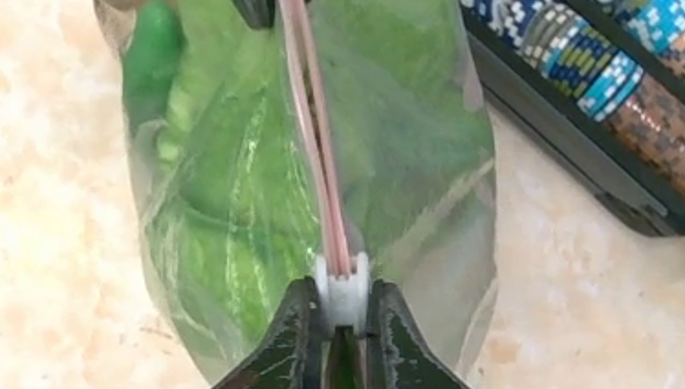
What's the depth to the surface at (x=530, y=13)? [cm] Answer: 41.4
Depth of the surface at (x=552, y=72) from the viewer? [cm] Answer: 41.7
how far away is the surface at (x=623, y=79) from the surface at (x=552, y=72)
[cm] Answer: 3.7
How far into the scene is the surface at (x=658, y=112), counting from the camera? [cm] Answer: 41.0
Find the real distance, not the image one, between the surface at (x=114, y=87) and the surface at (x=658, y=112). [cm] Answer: 29.2
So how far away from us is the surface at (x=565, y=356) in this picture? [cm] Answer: 46.2
